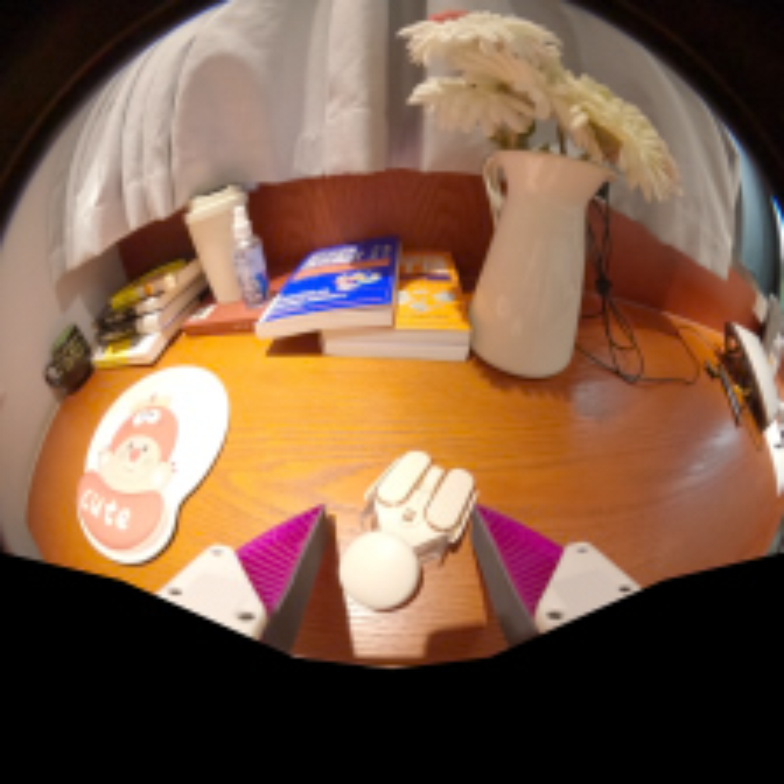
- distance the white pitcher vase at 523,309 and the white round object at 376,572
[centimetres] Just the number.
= 23.8
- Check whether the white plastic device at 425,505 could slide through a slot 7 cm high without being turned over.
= yes
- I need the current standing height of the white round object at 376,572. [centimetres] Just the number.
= 3.4
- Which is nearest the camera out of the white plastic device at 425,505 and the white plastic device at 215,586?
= white plastic device at 215,586
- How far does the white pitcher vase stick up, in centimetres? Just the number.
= 20.9
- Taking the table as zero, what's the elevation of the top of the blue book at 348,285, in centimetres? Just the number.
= 6.4
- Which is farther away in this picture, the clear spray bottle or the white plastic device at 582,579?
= clear spray bottle
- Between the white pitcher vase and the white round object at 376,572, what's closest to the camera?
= white round object
